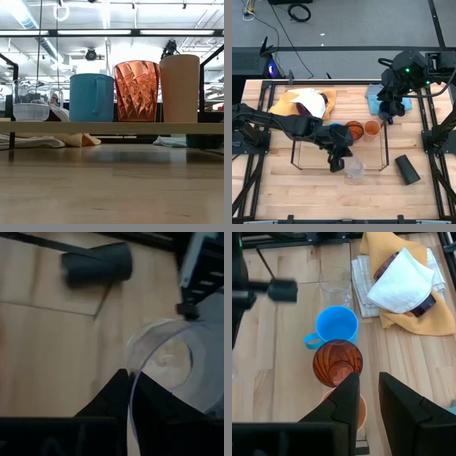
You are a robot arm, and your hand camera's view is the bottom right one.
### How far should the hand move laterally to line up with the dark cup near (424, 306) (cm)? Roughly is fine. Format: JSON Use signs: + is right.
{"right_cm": 17}

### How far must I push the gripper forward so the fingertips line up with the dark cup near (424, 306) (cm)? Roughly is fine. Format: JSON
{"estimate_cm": 41}

